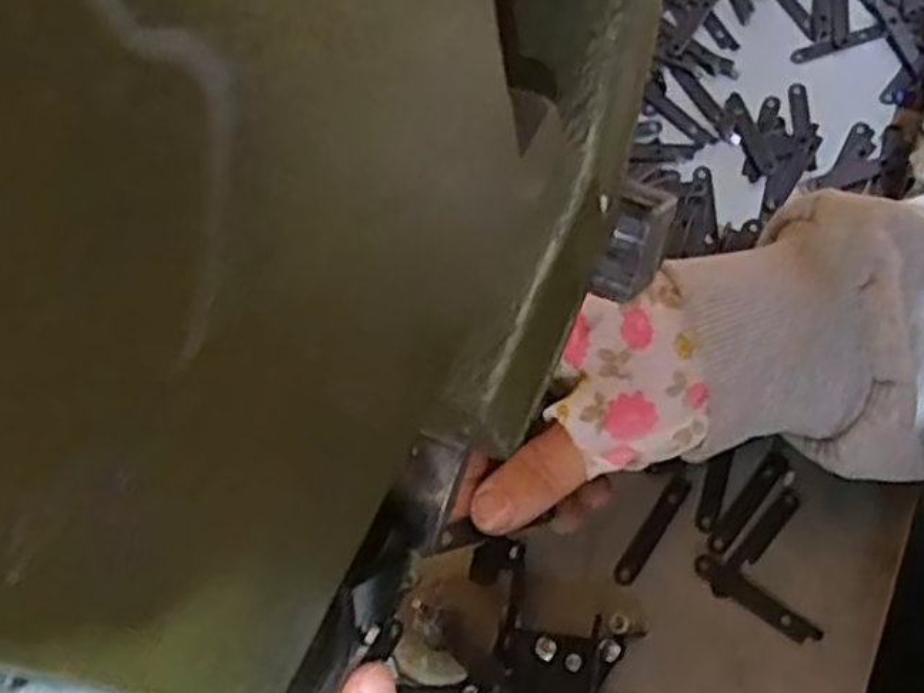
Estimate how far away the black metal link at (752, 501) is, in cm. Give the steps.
Endpoints: (783, 454), (709, 550)
True size ≈ 4.9 cm
Apparent size = √((783 − 709)² + (550 − 454)²) = 121 px
Focal length ≈ 880 px
Depth = focal length × true size ÷ apparent size = 880 × 4.9 ÷ 121 = 35.6 cm
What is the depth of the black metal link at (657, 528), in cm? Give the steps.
Endpoints: (686, 473), (617, 584)
True size ≈ 5.3 cm
Apparent size = √((686 − 617)² + (584 − 473)²) = 131 px
Depth = focal length × true size ÷ apparent size = 880 × 5.3 ÷ 131 = 35.6 cm
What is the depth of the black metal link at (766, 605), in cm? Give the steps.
Endpoints: (694, 562), (823, 638)
True size ≈ 5.8 cm
Apparent size = √((823 − 694)² + (638 − 562)²) = 150 px
Depth = focal length × true size ÷ apparent size = 880 × 5.8 ÷ 150 = 34.0 cm
